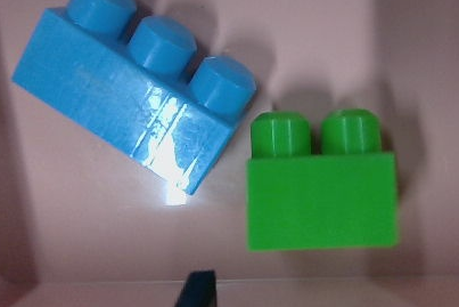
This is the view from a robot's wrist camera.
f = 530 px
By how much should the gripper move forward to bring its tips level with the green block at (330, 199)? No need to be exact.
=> Around 6 centimeters.
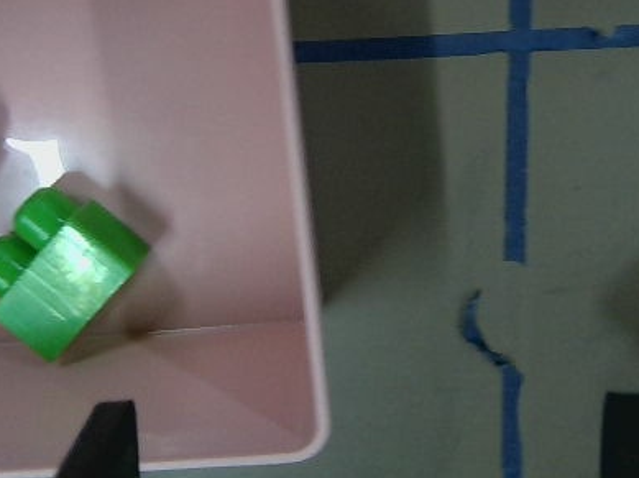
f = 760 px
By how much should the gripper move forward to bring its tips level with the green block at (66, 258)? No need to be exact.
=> Around 18 centimeters.
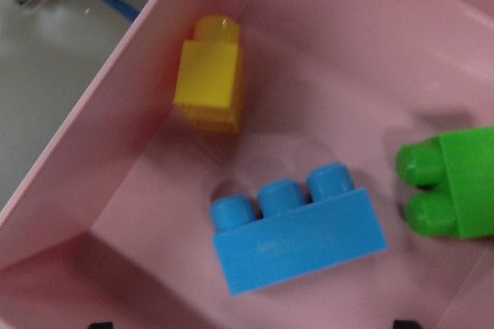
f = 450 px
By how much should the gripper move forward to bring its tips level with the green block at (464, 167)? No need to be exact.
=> Around 11 centimeters.
